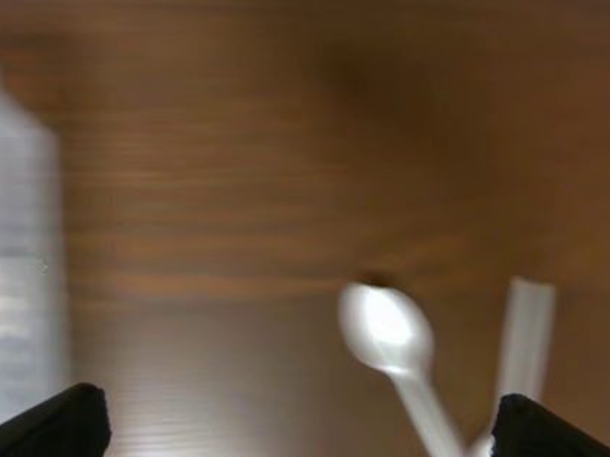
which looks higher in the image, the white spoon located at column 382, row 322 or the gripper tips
the white spoon located at column 382, row 322

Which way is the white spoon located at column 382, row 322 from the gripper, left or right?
right

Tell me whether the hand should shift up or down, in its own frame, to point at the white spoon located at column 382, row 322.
down

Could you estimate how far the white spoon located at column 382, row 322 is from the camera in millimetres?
315 mm

